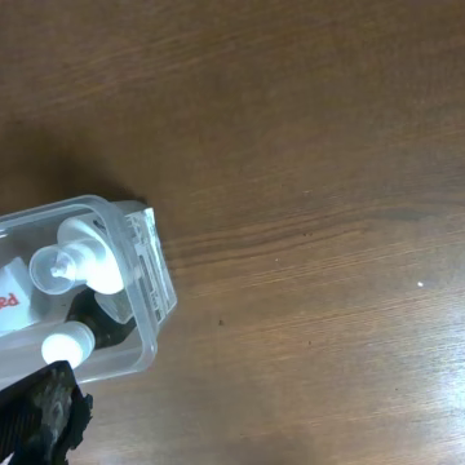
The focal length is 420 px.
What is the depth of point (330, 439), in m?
0.411
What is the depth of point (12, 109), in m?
0.383
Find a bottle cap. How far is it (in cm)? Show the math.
Location: (67, 346)
Endpoints: (55, 332), (83, 360)
Size in pixels = √((83 - 55)² + (360 - 332)²) = 40 px
Physical size ≈ 2.8 cm
Depth = focal length × physical size / size in pixels = 420 × 2.8 / 40 = 29.4 cm
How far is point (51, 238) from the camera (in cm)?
39.9
